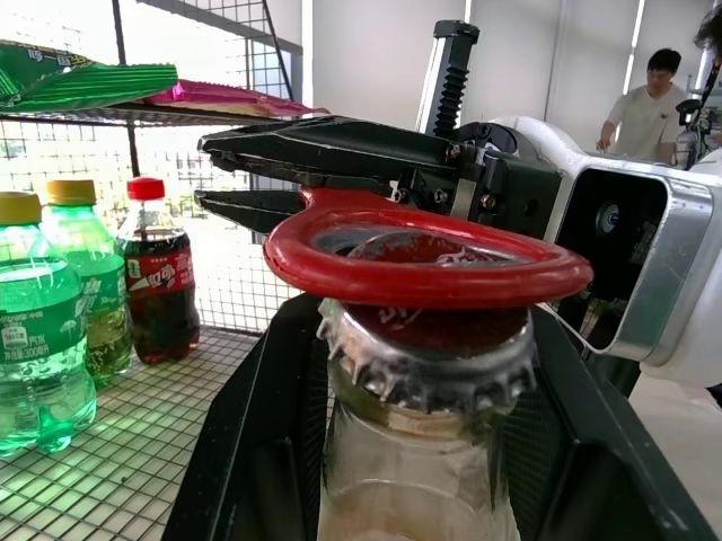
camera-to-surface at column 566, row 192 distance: 12.2 centimeters.
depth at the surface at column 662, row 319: 9.6 centimeters.
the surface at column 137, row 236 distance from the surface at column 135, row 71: 20.6 centimeters.
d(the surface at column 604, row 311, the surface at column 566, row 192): 3.6 centimeters.
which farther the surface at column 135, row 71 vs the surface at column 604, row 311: The surface at column 135, row 71.
